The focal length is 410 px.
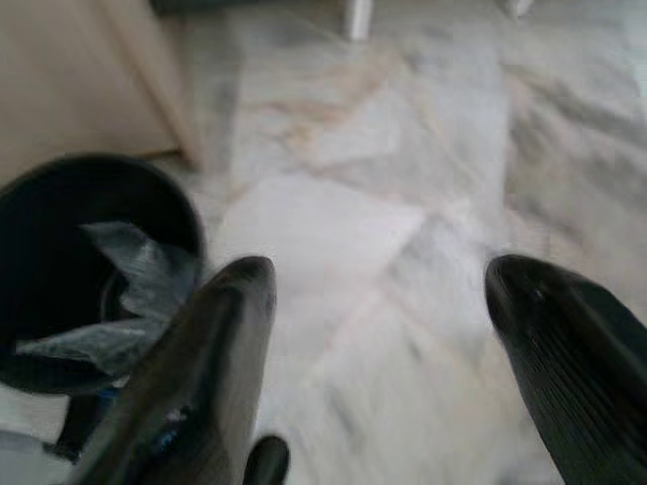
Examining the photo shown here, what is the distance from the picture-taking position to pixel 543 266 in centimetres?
8.7

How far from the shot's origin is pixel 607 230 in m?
0.855

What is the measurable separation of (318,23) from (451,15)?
0.301 metres

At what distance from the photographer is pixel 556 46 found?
36.18 inches

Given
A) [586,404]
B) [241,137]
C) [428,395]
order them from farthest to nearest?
[241,137]
[428,395]
[586,404]

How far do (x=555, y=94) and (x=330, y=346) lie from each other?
73.4cm

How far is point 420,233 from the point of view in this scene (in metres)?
0.820

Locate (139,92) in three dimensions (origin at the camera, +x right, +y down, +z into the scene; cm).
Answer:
(-27.2, -21.9, 62.6)

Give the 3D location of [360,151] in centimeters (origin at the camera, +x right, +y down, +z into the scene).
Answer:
(8.8, -17.8, 85.8)

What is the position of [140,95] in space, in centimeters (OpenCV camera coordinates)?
(-27.5, -21.8, 63.6)

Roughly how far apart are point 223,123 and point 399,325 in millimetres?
543

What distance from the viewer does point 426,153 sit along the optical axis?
0.862 metres

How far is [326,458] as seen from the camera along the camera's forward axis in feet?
2.266

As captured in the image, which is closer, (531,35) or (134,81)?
(134,81)

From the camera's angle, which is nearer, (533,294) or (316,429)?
(533,294)

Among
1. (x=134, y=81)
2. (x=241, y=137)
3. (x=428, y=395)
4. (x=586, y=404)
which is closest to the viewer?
(x=586, y=404)

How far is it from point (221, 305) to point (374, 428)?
2.372ft

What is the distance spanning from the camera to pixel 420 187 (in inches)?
33.30

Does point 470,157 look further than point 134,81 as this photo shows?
Yes

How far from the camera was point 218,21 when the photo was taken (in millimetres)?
907

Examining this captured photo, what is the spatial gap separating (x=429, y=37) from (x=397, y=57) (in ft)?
0.288

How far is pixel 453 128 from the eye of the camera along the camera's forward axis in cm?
87.5

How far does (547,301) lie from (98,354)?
574mm
